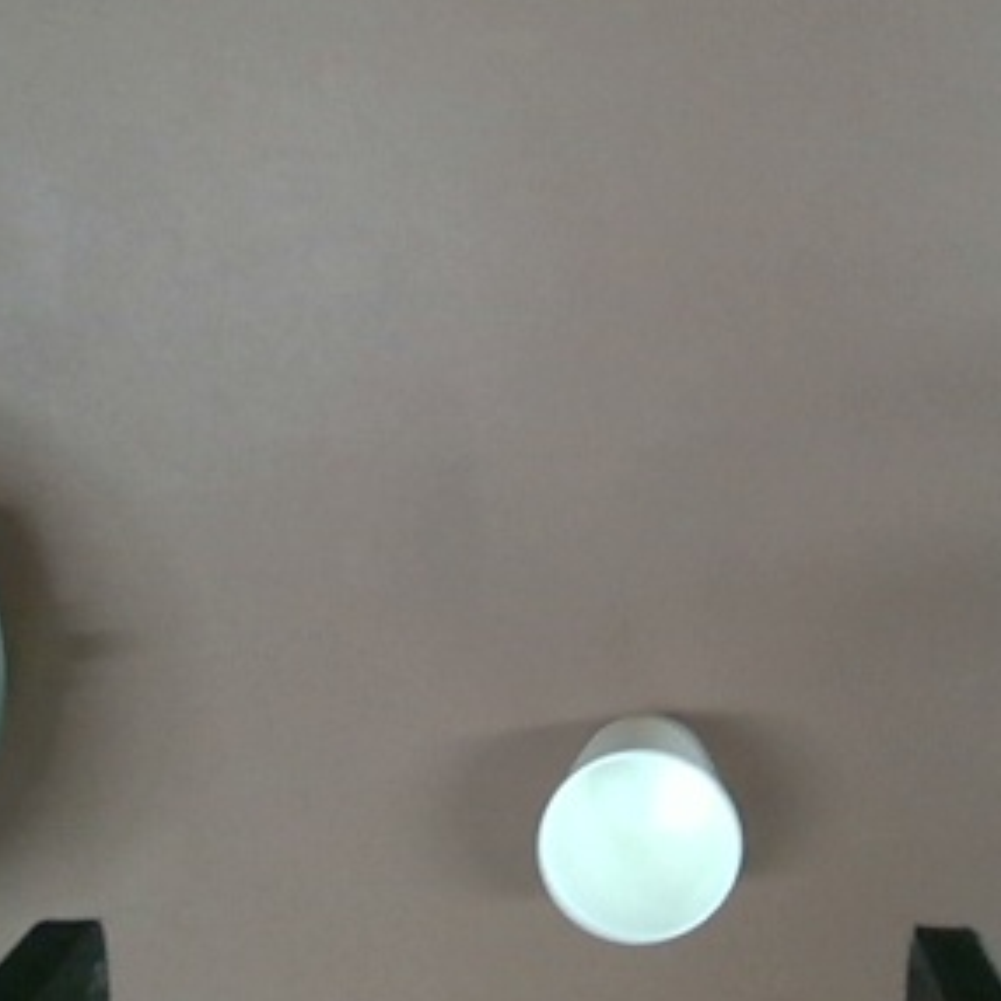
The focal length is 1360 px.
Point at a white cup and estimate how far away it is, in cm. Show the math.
Pixel: (638, 848)
Edges: (585, 747), (689, 934)
Apparent size = √((689 − 585)² + (934 − 747)²) = 214 px
Real size ≈ 8.2 cm
Depth = focal length × real size / apparent size = 1360 × 8.2 / 214 = 52.1 cm
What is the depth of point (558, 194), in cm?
57.4
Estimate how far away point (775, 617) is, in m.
0.593
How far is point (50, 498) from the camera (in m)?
0.598
